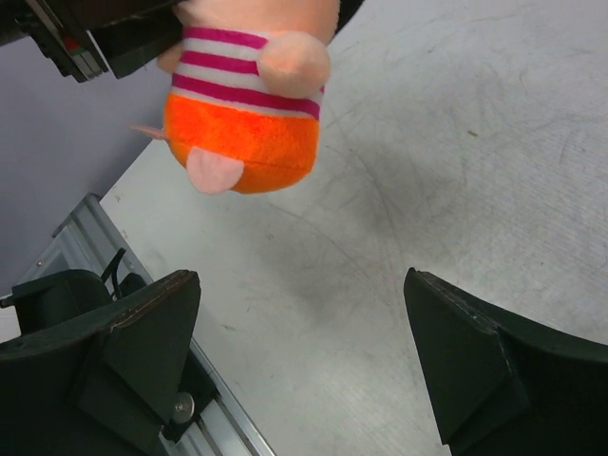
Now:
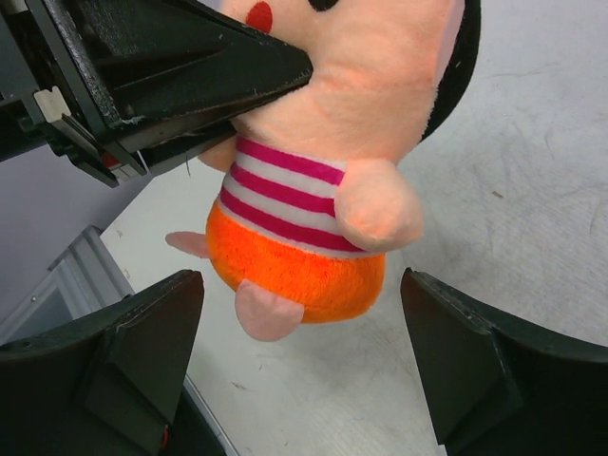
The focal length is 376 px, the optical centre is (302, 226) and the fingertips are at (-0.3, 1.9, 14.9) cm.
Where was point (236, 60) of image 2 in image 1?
out of view
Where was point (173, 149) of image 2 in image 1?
[129, 45]
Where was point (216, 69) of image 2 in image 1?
out of view
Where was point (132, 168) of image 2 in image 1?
[93, 58]
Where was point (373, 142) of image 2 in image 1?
[292, 15]
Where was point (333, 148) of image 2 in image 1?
[258, 21]
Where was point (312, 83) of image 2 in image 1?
out of view
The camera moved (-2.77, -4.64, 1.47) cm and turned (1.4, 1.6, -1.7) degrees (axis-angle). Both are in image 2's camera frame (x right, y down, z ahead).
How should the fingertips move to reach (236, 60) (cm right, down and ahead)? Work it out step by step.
In image 1: out of view, so can't triangulate
Depth by eye ≈ 13.8 cm
Right of the camera = (x - centre x) * depth / focal length = (236 - 302) * 13.8 / 376 = -2.4 cm
Down from the camera = (y - centre y) * depth / focal length = (60 - 226) * 13.8 / 376 = -6.1 cm
From the fingertips = (right, down, depth) - fingertips = (-2.4, -6.1, 13.8) - (-0.3, 1.9, 14.9) = (-2.1, -8.0, -1.1) cm
If I closed now, would that point be between the fingertips? no
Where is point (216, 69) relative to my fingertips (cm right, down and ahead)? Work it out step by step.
In image 1: out of view, so can't triangulate
Depth by eye ≈ 13.5 cm
Right of the camera = (x - centre x) * depth / focal length = (216 - 302) * 13.5 / 376 = -3.1 cm
Down from the camera = (y - centre y) * depth / focal length = (69 - 226) * 13.5 / 376 = -5.6 cm
From the fingertips = (right, down, depth) - fingertips = (-3.1, -5.6, 13.5) - (-0.3, 1.9, 14.9) = (-2.8, -7.5, -1.4) cm
If I closed now, would that point be between the fingertips? no
